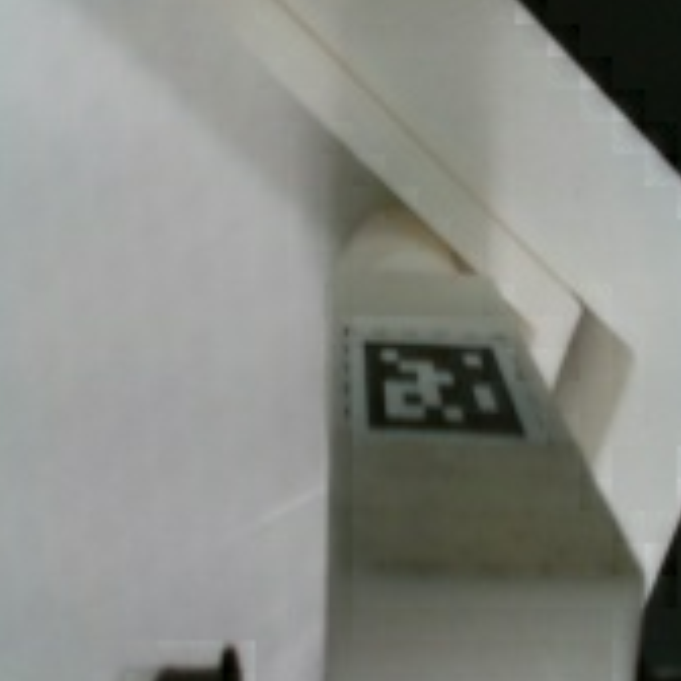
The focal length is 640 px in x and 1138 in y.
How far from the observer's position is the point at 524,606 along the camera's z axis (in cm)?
6.0

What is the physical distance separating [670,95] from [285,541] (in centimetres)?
11.0

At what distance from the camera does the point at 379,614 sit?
6.1 centimetres

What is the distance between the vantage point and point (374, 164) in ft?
0.40

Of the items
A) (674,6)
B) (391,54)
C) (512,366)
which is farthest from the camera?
(674,6)

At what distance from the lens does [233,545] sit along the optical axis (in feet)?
0.53

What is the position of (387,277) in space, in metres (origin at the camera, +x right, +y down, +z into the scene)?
(0.009, -0.007, 0.125)

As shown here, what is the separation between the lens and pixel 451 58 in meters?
0.12

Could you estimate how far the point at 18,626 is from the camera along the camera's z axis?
0.17m

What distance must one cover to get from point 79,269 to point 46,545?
41mm

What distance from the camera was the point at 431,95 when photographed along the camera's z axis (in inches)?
4.70

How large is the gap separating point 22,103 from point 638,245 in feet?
0.43

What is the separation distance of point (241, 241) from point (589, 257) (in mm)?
77

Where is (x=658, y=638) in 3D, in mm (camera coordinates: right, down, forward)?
(86, 45, 167)

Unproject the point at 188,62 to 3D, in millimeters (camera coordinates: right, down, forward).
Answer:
(-33, -34, 144)

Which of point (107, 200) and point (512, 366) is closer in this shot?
point (512, 366)

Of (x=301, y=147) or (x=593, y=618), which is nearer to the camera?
(x=593, y=618)

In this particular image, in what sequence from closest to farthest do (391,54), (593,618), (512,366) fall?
(593,618) < (512,366) < (391,54)

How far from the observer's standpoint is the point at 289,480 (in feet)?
0.52

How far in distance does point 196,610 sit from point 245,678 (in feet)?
0.05

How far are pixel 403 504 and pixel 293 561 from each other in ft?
0.32

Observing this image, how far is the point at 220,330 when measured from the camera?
0.505 ft

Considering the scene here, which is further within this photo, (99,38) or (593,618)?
(99,38)
